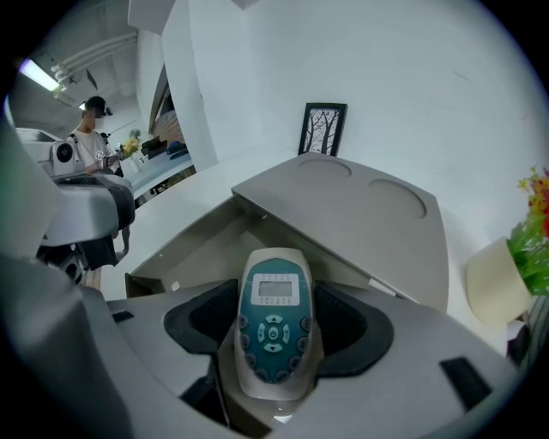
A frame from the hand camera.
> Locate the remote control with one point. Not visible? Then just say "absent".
(x=273, y=333)
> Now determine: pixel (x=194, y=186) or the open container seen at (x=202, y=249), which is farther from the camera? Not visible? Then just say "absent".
Pixel (x=194, y=186).
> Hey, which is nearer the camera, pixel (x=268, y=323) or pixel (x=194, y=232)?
Pixel (x=268, y=323).
